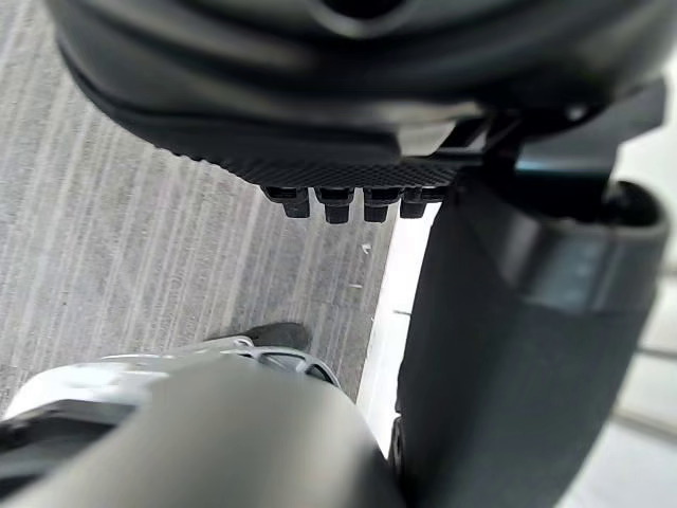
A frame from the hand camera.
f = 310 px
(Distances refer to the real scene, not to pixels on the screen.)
The point at x=244, y=457 lies at a distance from the point at x=544, y=289 of about 5.9 cm.
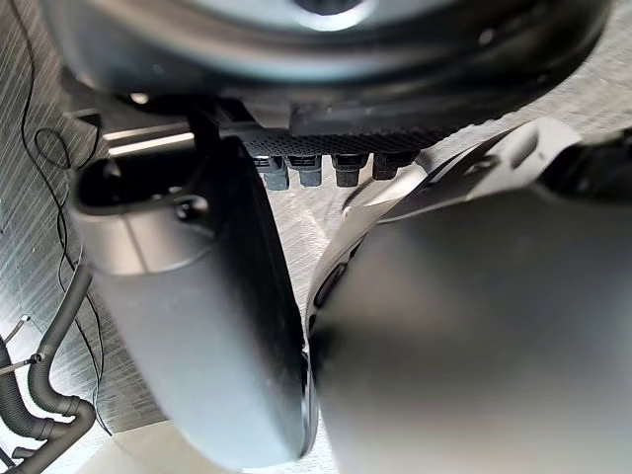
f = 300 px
The point at x=551, y=114 lies at a distance from the point at x=346, y=397 of about 59.4 cm.
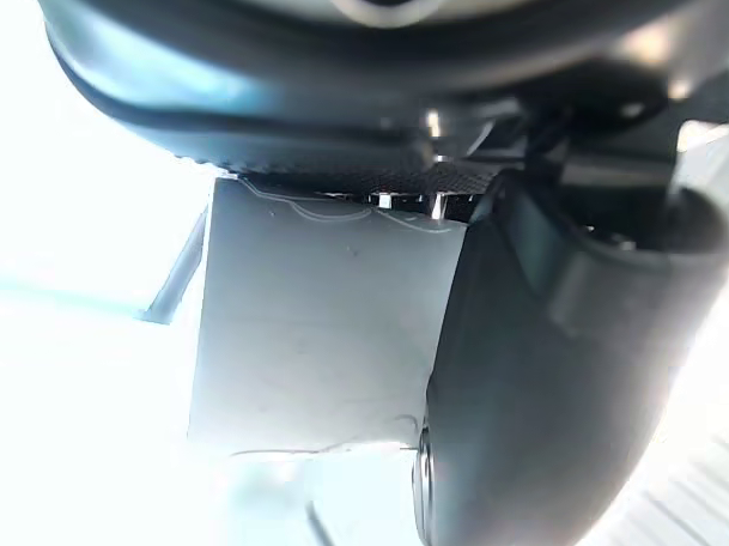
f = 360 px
The point at x=498, y=252 lies at a distance from the point at x=256, y=278 of about 4.8 cm.
